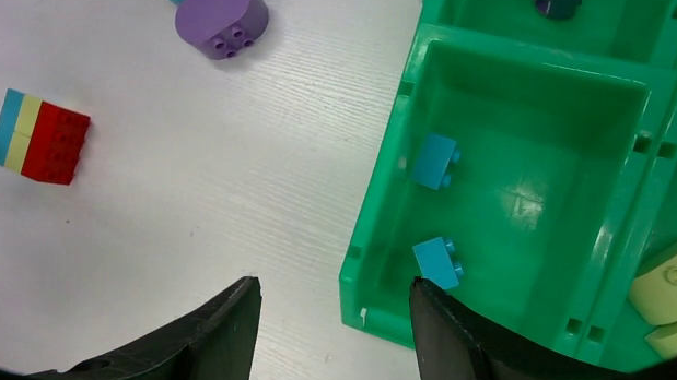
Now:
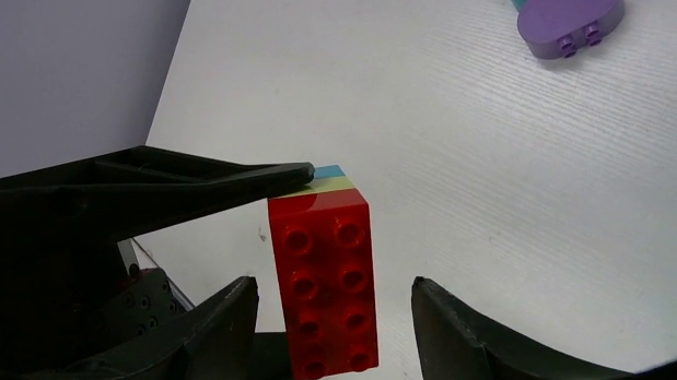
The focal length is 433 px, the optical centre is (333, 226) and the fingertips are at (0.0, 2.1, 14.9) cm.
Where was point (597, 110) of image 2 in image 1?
[260, 104]
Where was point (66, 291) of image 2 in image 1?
out of view
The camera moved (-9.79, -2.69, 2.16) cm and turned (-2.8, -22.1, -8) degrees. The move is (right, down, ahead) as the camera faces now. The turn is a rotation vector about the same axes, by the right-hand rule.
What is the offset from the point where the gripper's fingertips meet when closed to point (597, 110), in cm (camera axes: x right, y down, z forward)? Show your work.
In image 1: (260, 104)
Lens distortion: small
Without the rotation = (260, 104) rotated by (2.8, 22.1, 8) degrees = (449, 81)
Disparity in x = 449 - 597 = -148 px
Pixels from centre = 449 - 333 = 116 px
Depth = (focal length × move right - pixels from centre × move ahead) / disparity = (433 × (-9.79) - 116 × 2.16) / (-148) = (-4239.07 - 250.56) / (-148) = -4489.63 / (-148) = 30.3 cm
Right of the camera ≈ 18.8 cm
Down from the camera ≈ -8.2 cm
From the fingertips = (right, down, depth) - fingertips = (18.8, -8.2, 30.3) - (0.0, 2.1, 14.9) = (18.8, -10.3, 15.4) cm
Between the fingers? no
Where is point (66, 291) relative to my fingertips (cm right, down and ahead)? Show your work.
In image 1: out of view, so can't triangulate
Depth by eye ≈ 14.3 cm
Right of the camera = (x - centre x) × depth / focal length = (66 - 333) × 14.3 / 433 = -8.8 cm
Down from the camera = (y - centre y) × depth / focal length = (291 - 226) × 14.3 / 433 = 2.1 cm
From the fingertips = (right, down, depth) - fingertips = (-8.8, 2.1, 14.3) - (0.0, 2.1, 14.9) = (-8.8, 0.0, -0.6) cm
Between the fingers? no
